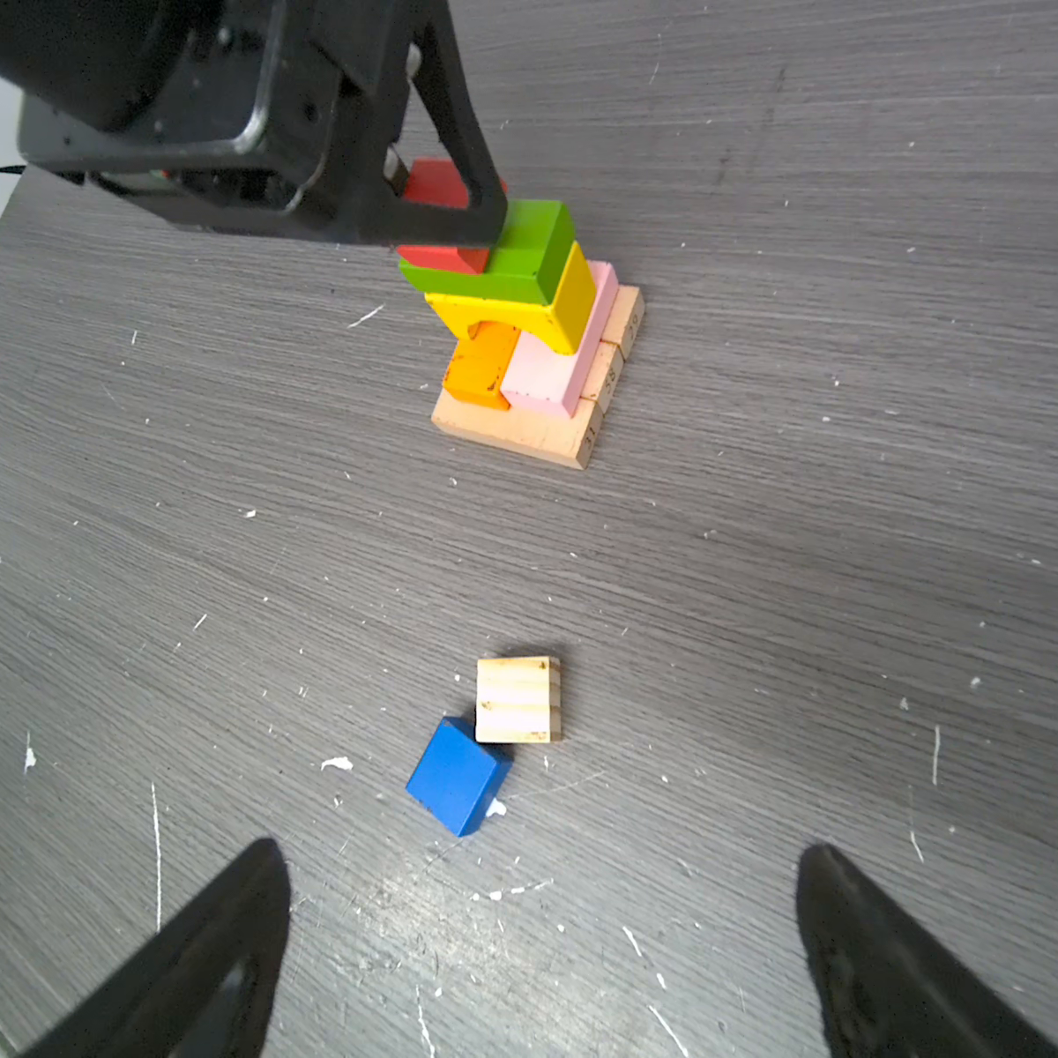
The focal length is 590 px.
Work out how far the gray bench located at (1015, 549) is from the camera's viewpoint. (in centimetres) Approximately 19.2 cm
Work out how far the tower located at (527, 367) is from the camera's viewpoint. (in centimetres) Approximately 24.2 cm
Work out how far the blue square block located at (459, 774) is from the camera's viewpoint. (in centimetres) Approximately 22.2 cm
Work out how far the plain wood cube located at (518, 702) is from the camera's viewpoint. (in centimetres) Approximately 22.2 cm
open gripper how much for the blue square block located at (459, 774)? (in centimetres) Approximately 3.2 cm
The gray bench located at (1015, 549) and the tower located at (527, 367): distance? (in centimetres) Approximately 18.1 cm
